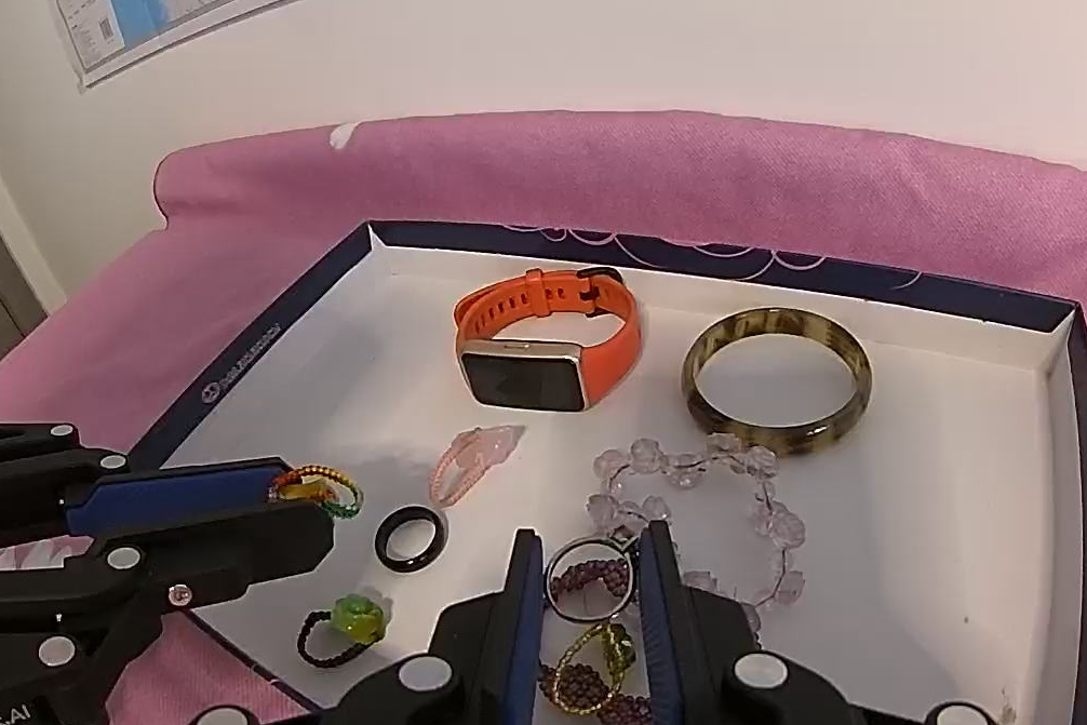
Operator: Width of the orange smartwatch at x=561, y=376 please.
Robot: 6.2 cm.
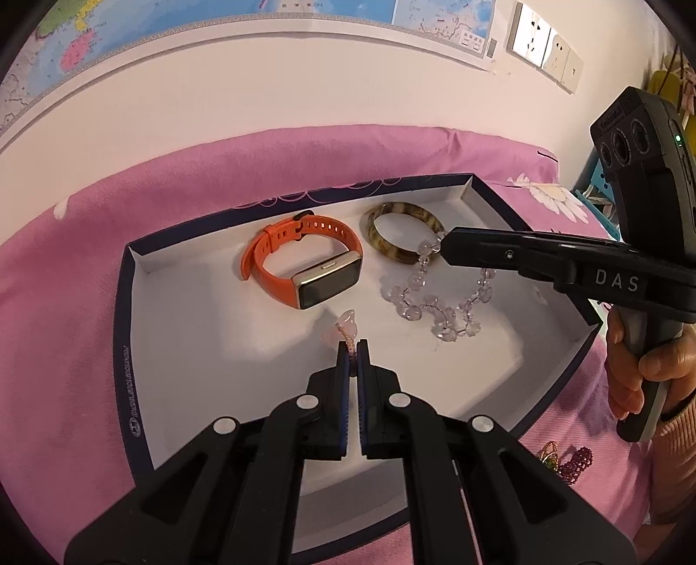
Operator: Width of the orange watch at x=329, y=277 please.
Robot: 6.6 cm.
